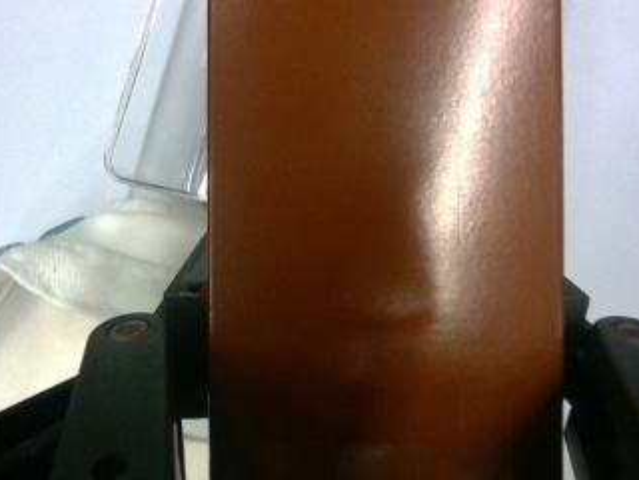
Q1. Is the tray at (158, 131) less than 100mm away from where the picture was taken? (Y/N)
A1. N.

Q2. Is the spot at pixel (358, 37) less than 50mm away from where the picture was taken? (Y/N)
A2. N.

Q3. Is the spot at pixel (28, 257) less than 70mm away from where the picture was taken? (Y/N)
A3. N.

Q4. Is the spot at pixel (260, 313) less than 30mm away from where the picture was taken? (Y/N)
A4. N.

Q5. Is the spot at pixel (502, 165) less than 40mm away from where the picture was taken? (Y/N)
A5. N.

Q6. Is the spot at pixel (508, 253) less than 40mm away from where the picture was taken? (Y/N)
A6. N.

